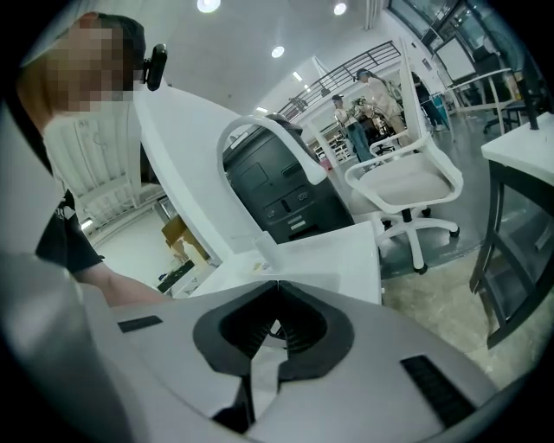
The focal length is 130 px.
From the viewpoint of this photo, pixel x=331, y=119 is 184 inches away.
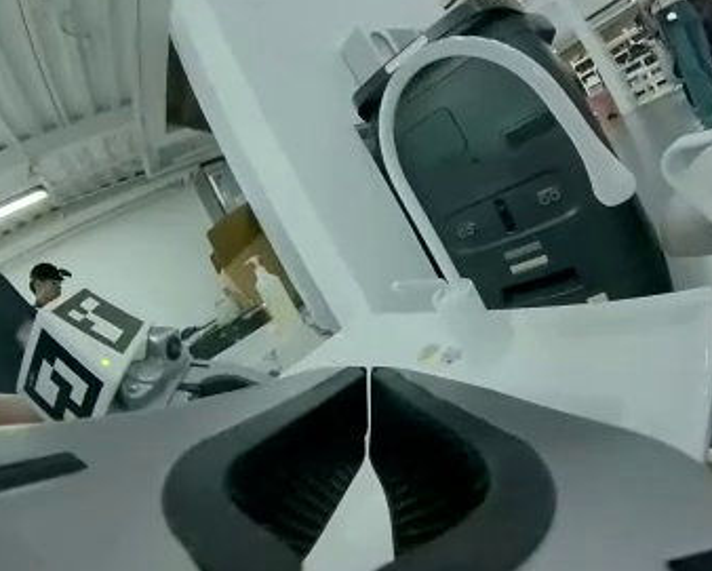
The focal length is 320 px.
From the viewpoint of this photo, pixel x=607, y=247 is 25 inches away.
